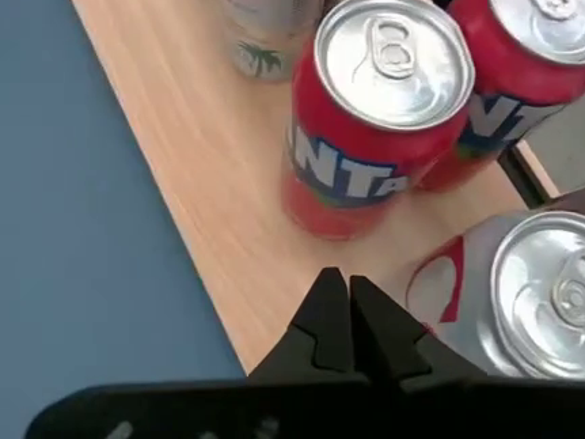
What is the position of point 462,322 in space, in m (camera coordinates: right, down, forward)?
(0.050, 0.031, 0.128)

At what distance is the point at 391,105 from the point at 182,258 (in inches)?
7.29

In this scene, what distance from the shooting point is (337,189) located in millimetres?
176

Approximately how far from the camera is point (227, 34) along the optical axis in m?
0.255

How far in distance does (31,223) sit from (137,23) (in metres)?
0.143

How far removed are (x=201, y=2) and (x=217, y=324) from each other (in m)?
0.208

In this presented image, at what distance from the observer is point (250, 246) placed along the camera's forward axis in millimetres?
239

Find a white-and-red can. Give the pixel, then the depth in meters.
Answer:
(554, 301), 0.120 meters

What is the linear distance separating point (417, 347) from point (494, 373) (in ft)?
0.219

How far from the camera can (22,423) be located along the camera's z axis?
0.803ft

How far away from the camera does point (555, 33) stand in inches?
6.10

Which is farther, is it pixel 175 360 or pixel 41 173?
pixel 41 173

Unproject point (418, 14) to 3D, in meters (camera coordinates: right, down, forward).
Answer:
(0.044, -0.071, 0.151)

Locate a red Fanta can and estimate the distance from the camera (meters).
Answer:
[373, 117], 0.140 meters

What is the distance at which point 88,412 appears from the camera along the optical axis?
0.118 ft

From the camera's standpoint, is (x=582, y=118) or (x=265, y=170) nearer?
(x=265, y=170)

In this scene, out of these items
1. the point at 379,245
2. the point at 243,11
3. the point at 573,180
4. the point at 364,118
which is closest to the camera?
the point at 364,118

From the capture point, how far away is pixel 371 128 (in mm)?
141

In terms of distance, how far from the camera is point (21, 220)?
11.11 inches
